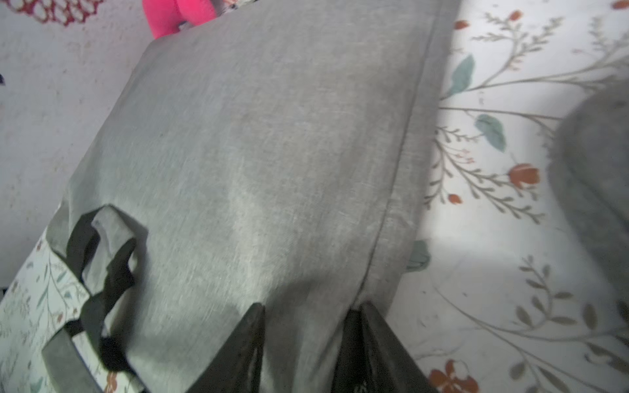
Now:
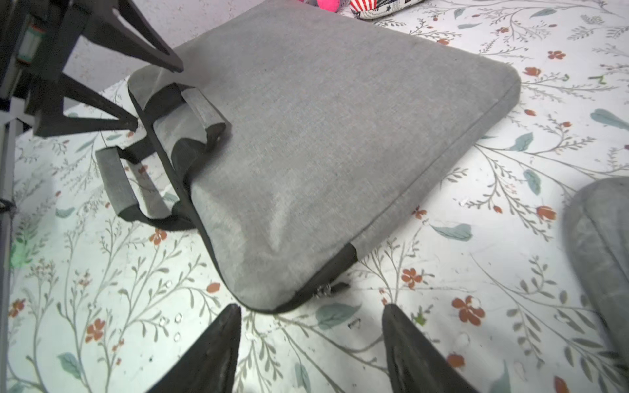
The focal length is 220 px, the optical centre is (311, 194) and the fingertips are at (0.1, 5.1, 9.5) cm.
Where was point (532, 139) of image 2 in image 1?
[474, 64]
